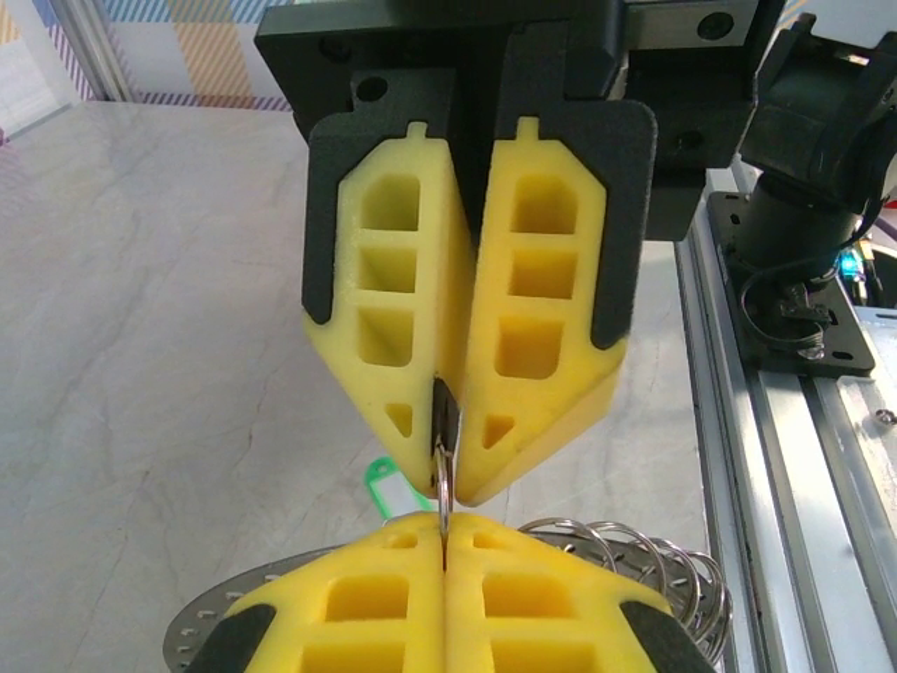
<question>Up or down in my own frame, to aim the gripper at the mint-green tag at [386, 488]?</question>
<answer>down</answer>
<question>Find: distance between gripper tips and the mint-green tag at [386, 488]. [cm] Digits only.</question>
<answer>18.8</answer>
